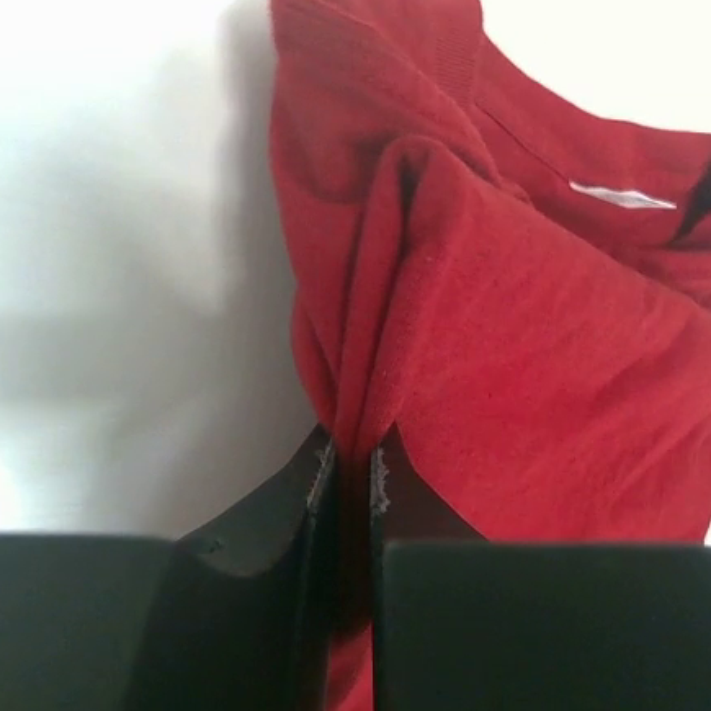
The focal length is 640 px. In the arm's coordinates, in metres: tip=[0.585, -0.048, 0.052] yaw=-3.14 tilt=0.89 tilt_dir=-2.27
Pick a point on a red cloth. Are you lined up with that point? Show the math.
Red cloth: at (502, 313)
Where the gripper would land if lowered straight down: (315, 402)
Error right in the picture: about 0.066 m
Error up in the picture: about 0.016 m
Picture right, in the arm's axes = (cos(yaw), sin(yaw)) = (cos(-3.14), sin(-3.14)) = (-1.000, -0.002)
Picture up, in the arm's axes = (-sin(yaw), cos(yaw)) = (0.002, -1.000)
Move = error right * picture right + error up * picture up = 0.066 * (-1.000, -0.002) + 0.016 * (0.002, -1.000) = (-0.066, -0.016) m
Target = tip + move = (0.585, -0.048) + (-0.066, -0.016) = (0.519, -0.064) m
Distance to move = sqrt((-0.066)^2 + (-0.016)^2) = 0.068 m
Lined up (within 0.02 m)? 0.068 >= 0.02, so no
